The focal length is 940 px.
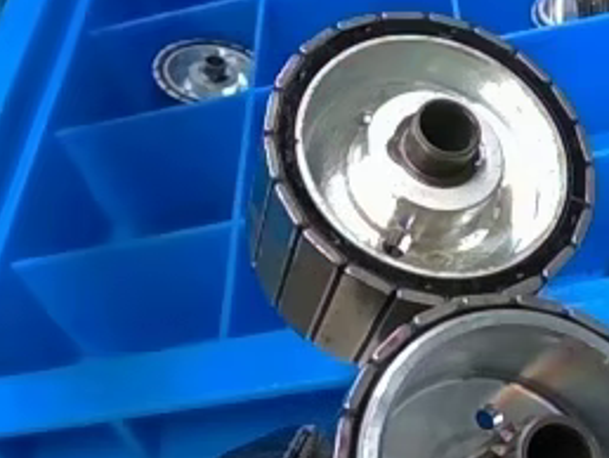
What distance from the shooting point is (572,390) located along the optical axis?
0.291 ft

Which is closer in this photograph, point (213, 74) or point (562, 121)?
point (562, 121)

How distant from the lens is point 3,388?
16.4 cm

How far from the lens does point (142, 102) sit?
30.3cm

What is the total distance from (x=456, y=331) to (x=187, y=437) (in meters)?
0.085

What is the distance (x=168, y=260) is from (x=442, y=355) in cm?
14.0

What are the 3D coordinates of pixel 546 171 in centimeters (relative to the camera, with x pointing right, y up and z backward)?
(2.6, 0.6, -9.9)

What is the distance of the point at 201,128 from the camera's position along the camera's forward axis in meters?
0.257

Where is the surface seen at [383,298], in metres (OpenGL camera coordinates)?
(0.008, -0.007, -0.089)

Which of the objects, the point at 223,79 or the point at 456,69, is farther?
the point at 223,79

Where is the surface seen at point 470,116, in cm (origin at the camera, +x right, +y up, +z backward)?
(1.6, 1.1, -9.2)

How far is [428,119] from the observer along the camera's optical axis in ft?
0.308

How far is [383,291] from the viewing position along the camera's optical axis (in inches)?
3.46

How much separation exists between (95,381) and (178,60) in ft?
0.495

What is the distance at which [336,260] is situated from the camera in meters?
0.089

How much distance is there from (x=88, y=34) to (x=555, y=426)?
0.840 ft

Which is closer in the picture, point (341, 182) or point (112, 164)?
point (341, 182)

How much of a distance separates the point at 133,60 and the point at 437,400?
23.6 cm

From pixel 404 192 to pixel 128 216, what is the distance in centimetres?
19.1

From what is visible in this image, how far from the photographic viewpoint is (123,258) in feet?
0.723

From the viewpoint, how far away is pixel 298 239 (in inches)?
3.59
